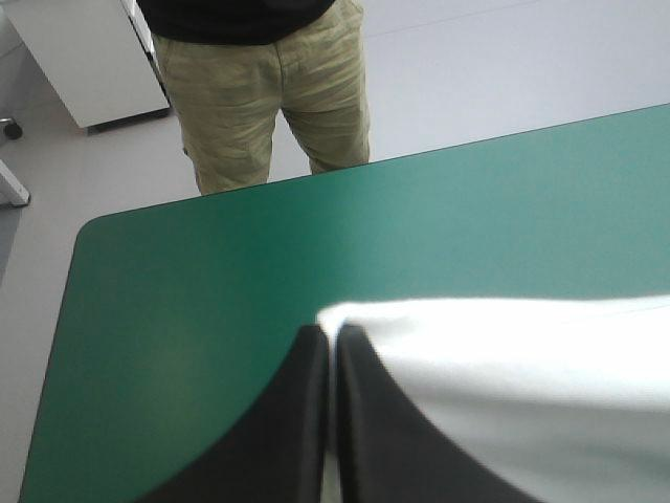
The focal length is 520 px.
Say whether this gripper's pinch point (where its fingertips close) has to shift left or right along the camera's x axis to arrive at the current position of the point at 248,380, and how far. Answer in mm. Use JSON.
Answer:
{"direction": "left", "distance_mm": 87}

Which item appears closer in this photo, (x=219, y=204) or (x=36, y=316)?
(x=219, y=204)

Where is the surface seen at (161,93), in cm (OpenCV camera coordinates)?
(-66.1, -51.6, 203.7)

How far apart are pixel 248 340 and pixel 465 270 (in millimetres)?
254

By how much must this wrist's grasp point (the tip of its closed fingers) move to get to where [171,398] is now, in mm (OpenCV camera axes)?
(-166, 147, 419)

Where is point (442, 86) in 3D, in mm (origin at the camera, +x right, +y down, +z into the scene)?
(426, -532, 1985)

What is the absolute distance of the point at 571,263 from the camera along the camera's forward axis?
0.571 m

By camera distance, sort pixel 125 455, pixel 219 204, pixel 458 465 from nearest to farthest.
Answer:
1. pixel 458 465
2. pixel 125 455
3. pixel 219 204

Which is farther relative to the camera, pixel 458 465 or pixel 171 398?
pixel 171 398

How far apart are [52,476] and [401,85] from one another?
1799mm

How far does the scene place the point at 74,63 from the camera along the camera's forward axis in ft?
6.151

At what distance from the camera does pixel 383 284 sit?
23.16 inches

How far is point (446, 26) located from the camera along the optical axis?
88.04 inches

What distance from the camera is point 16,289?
5.531ft

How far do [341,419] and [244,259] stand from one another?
559 millimetres

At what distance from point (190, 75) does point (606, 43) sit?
5.805 feet

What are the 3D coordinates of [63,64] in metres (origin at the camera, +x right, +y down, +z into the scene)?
(-0.956, -0.577, 1.870)

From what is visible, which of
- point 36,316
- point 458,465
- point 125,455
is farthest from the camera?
point 36,316

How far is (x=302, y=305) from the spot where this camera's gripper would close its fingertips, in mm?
472

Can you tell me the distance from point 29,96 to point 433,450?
2.770m

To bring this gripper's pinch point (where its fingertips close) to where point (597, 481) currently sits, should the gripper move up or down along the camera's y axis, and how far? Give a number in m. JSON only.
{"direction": "down", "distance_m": 0.180}

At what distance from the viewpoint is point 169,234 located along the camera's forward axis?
688 mm

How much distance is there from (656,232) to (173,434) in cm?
55.8

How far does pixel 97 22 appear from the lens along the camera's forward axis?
1.773m

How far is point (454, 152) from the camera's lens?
707 mm

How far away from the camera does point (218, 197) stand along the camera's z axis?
0.720 meters

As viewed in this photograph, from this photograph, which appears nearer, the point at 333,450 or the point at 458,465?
the point at 458,465
